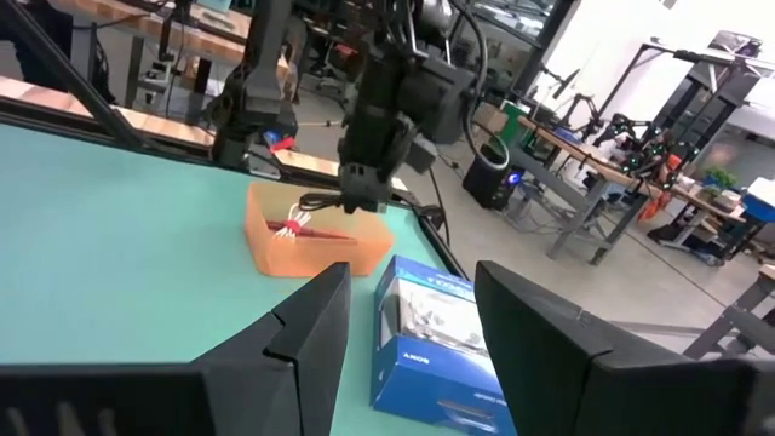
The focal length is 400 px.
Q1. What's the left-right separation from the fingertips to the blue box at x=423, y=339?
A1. Looks like 27 mm right.

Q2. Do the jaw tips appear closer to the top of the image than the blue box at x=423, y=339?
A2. Yes.

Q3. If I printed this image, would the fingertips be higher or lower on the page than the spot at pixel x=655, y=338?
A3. The fingertips are higher in the image.

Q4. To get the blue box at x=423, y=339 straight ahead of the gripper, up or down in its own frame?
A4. Shift down.

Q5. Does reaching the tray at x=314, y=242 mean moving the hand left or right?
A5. Looks like left.

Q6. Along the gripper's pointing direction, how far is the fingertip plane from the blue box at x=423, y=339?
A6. Roughly 226 mm ahead of the tips.

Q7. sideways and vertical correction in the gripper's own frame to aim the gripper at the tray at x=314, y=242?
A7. It's 94 mm left and 137 mm down in the gripper's frame.

